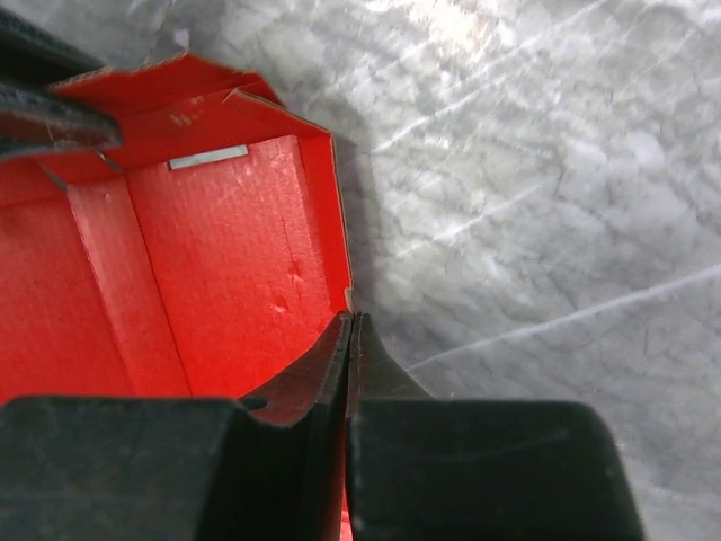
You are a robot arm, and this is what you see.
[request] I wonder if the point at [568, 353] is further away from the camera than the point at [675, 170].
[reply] Yep.
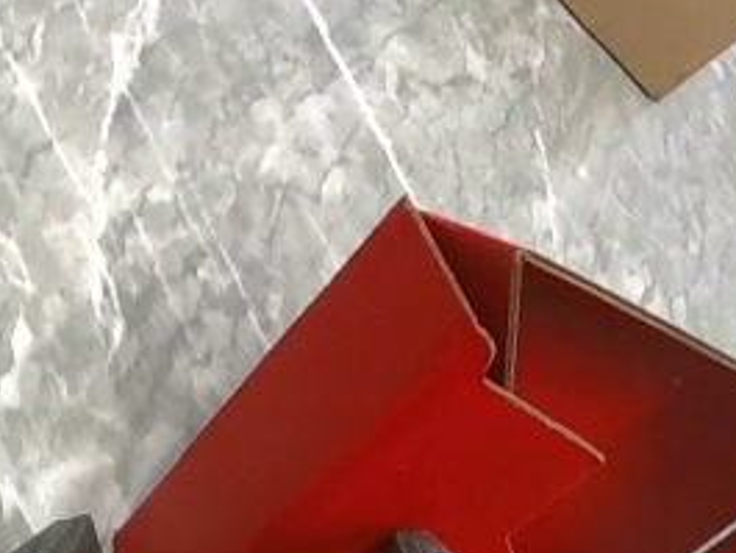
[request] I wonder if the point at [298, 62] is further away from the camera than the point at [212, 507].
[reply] Yep.
